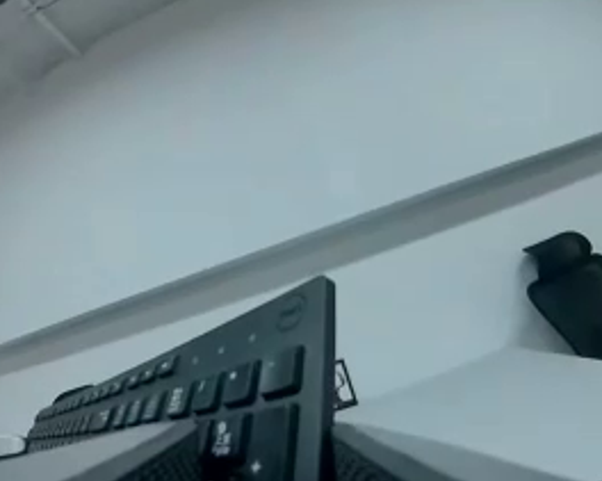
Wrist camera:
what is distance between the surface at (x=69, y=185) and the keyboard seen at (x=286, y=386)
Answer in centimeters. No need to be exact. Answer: Best guess: 99cm.
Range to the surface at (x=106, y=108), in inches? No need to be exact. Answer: It's about 34in away.
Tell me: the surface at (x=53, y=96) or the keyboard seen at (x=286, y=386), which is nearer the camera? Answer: The keyboard seen at (x=286, y=386), by the look of it.
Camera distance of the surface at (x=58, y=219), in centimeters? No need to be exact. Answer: The surface at (x=58, y=219) sits about 83cm away.
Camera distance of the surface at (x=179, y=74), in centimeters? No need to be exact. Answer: About 84cm.
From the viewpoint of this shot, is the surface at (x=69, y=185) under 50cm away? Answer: No
